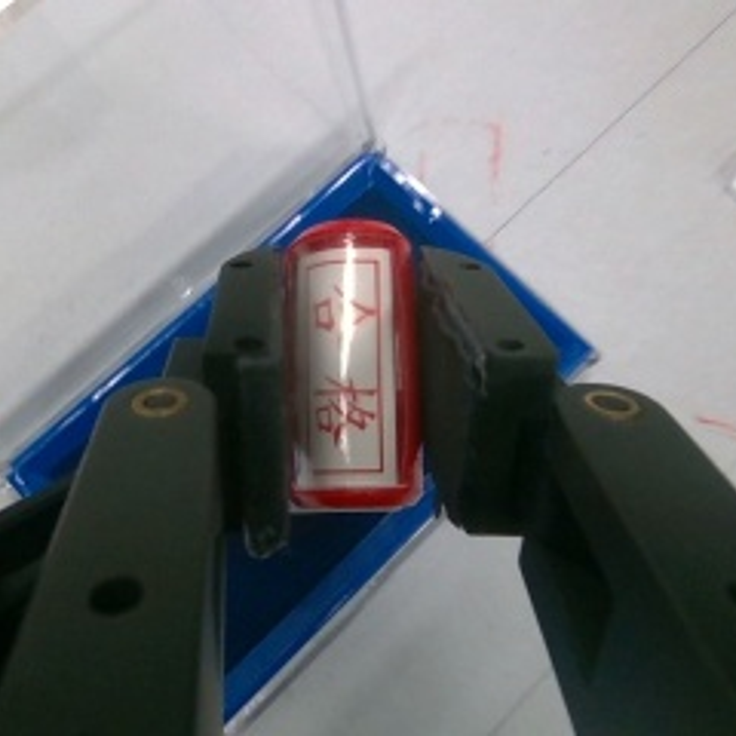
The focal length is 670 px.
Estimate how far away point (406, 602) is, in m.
0.17
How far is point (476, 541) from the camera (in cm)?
17.8
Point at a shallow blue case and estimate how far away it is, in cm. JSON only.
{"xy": [292, 590], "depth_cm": 16.2}
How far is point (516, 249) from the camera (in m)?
0.20
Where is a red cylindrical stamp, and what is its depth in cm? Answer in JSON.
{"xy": [351, 268], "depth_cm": 9.9}
